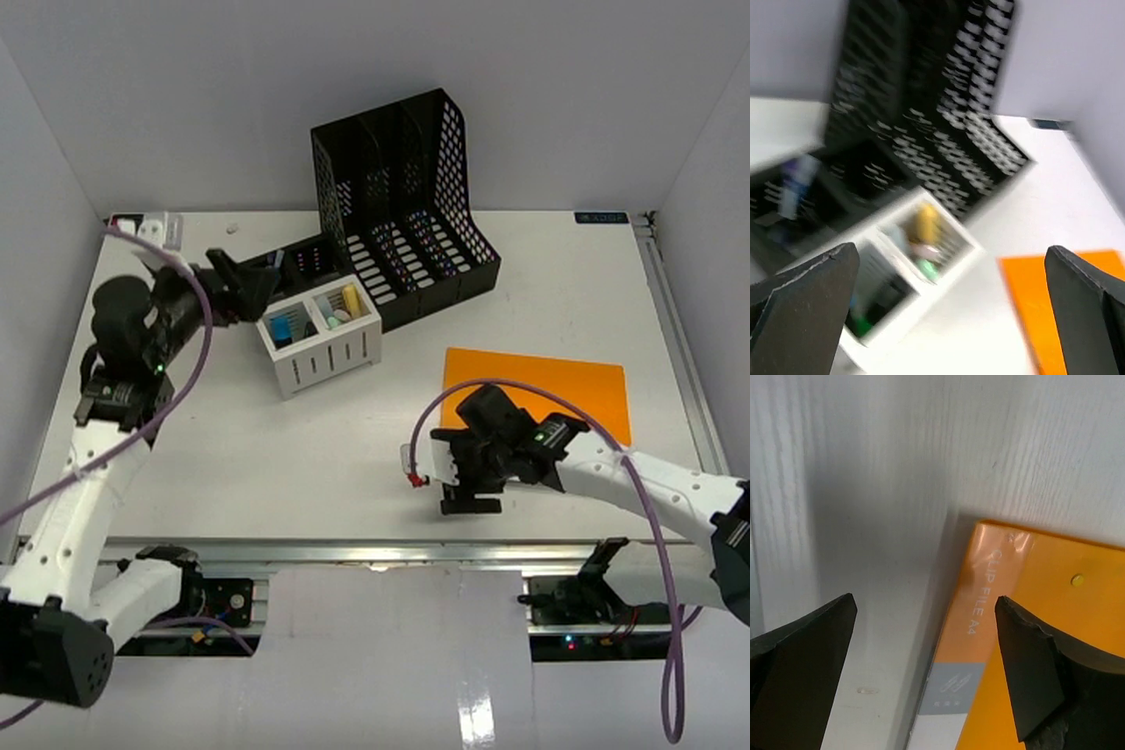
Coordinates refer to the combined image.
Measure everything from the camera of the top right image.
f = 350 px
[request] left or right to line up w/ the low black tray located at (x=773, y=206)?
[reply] Left
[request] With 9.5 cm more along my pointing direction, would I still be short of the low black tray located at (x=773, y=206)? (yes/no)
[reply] Yes
